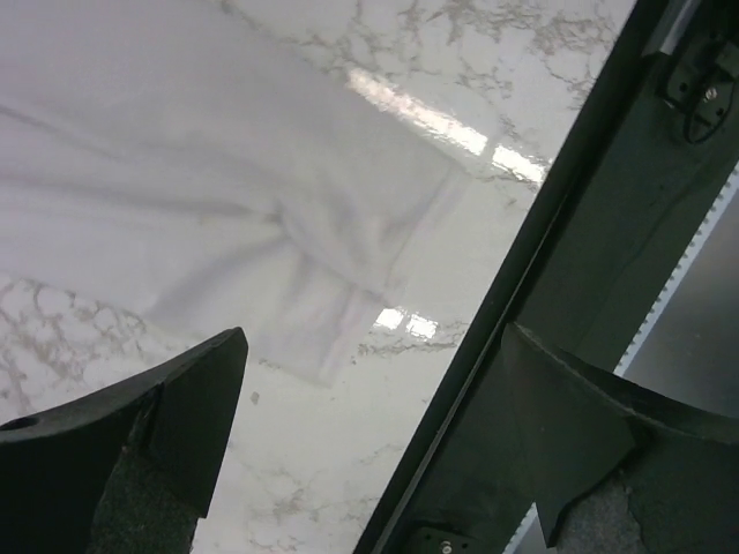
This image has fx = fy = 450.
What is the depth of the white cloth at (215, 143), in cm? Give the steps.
Real size ≈ 20.8 cm
Opposite edges: (153, 320), (254, 32)
Size in the image = sqrt((254 - 153)^2 + (320 - 32)^2) = 305 px
Distance from the camera = focal length * real size / size in the image = 450 * 20.8 / 305 = 30.7 cm
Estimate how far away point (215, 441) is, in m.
0.122
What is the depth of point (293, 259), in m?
0.330
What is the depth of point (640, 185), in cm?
35.7
